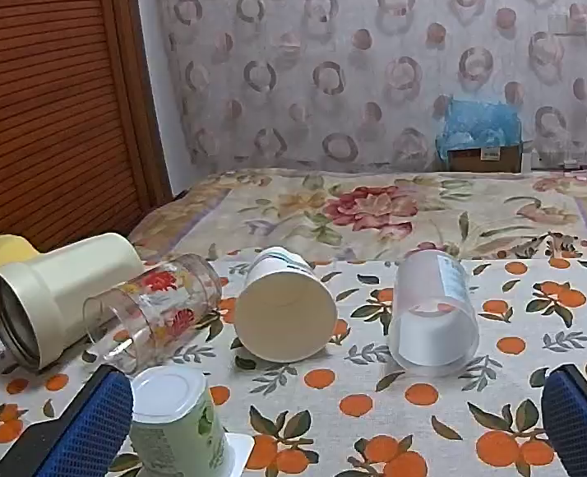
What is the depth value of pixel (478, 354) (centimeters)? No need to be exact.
33
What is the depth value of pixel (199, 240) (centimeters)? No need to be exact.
121
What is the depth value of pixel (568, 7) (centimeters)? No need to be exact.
172
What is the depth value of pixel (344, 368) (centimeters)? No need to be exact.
34
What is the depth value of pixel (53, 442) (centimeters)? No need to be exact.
8
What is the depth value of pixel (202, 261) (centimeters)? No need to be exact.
42
